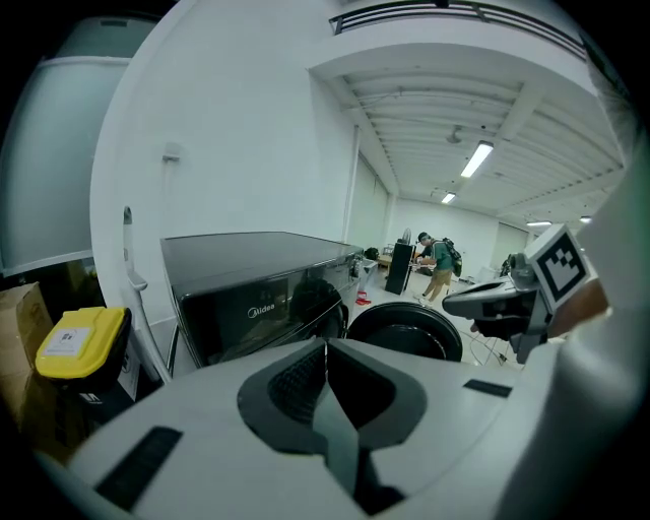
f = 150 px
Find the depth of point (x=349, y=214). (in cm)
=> 218.0
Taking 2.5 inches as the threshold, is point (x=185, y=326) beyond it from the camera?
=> yes
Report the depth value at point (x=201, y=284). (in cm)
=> 16.0
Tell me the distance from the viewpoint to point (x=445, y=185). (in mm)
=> 3547
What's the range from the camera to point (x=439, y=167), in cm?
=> 269.1
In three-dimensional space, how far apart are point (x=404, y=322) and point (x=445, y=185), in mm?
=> 5192
